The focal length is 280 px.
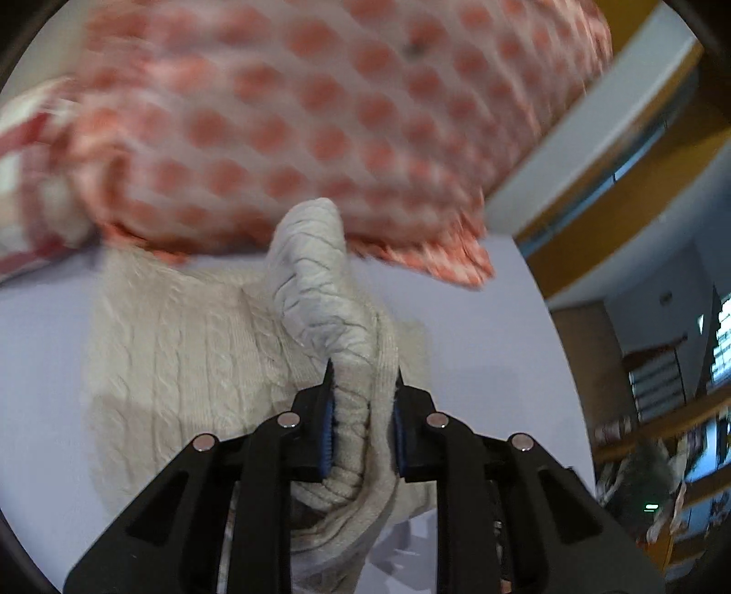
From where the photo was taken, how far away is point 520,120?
189 mm

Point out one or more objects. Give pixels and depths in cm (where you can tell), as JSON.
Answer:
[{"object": "red-and-white dotted pillow", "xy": [297, 119], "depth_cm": 14.2}, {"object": "small cream cable-knit sweater", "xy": [182, 347]}]

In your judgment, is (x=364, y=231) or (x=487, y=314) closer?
(x=364, y=231)

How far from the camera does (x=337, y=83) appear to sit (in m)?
0.13

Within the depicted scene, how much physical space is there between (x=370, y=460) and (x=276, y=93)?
18.6cm

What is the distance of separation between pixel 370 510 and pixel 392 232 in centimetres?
23.7

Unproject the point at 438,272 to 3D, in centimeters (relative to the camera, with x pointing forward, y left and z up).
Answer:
(34.5, -9.3, 3.6)

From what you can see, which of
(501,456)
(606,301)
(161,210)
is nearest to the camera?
(501,456)

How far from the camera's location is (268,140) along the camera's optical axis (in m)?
0.15

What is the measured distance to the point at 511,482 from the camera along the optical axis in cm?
5.5

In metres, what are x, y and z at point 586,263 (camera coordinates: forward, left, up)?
(1.214, -1.257, 0.210)

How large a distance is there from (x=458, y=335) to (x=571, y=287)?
5.287 ft

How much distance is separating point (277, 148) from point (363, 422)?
0.16 meters

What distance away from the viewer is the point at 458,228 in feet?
1.18

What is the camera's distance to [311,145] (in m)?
0.16

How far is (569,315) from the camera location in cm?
210.1

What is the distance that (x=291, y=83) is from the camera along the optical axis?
12.0cm

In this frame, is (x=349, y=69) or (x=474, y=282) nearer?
(x=349, y=69)
